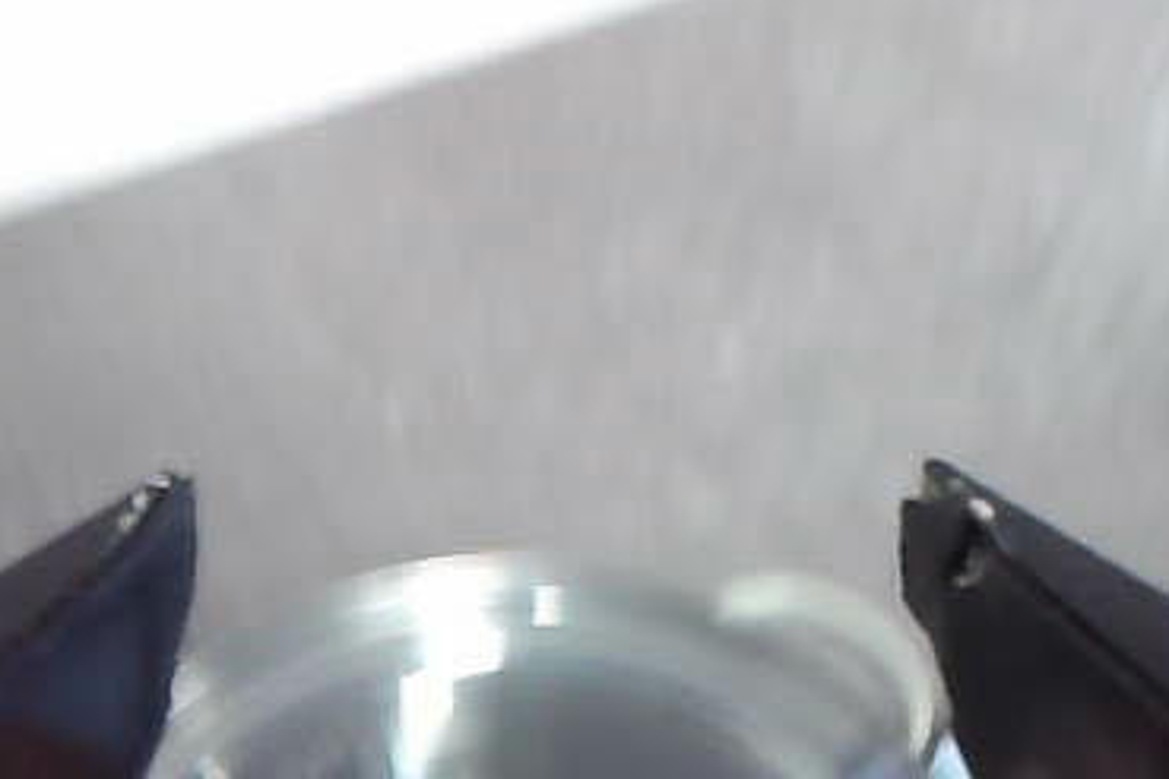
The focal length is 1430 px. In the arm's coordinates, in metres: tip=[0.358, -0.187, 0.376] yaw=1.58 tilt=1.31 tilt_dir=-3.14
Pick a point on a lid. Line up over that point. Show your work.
Lid: pixel (467, 761)
Spot straight below the gripper: below the picture
Gap right in the picture ≈ -0.019 m
Gap up in the picture ≈ 0.137 m
Picture right, in the arm's axes = (cos(yaw), sin(yaw)) = (cos(1.58), sin(1.58)) = (-0.009, 1.000)
Picture up, in the arm's axes = (-sin(yaw), cos(yaw)) = (-1.000, -0.009)
Move = gap right * picture right + gap up * picture up = -0.019 * (-0.009, 1.000) + 0.137 * (-1.000, -0.009) = (-0.137, -0.020) m
Target = tip + move = (0.358, -0.187) + (-0.137, -0.020) = (0.221, -0.207) m
Length of the move = sqrt((-0.137)^2 + (-0.020)^2) = 0.138 m
Lined up to begin with (within 0.02 m)? 0.138 >= 0.02, so no
